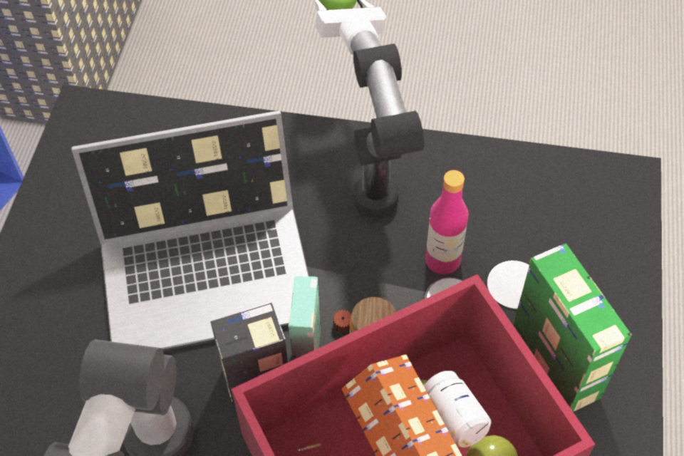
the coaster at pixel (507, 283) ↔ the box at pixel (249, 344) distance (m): 0.48
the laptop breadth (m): 0.33
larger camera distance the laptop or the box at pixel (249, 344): laptop
